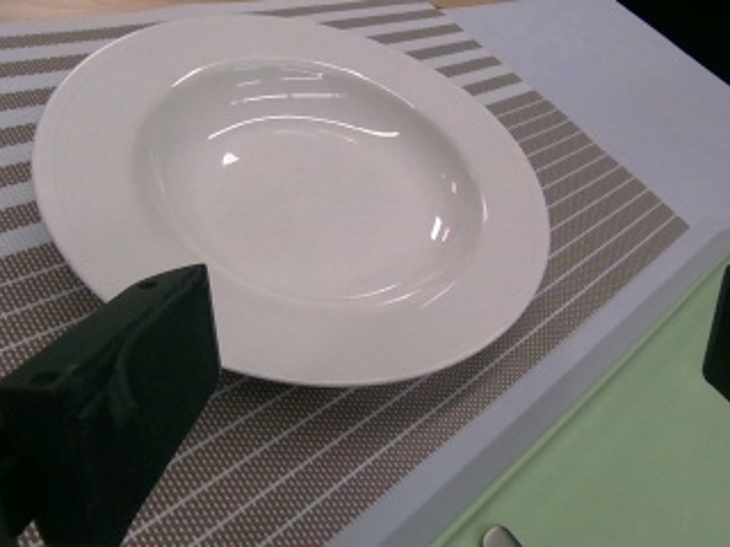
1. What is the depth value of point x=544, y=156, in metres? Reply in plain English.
Somewhere near 0.324 m.
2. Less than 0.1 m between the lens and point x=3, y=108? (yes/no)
no
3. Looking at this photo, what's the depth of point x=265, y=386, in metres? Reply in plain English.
It's roughly 0.189 m from the lens.
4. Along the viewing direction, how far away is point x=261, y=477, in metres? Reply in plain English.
About 0.170 m.
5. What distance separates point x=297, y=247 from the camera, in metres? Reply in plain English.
Around 0.222 m.
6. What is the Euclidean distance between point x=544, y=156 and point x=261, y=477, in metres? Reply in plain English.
The distance is about 0.264 m.
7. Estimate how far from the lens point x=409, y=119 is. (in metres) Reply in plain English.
Depth: 0.271 m.
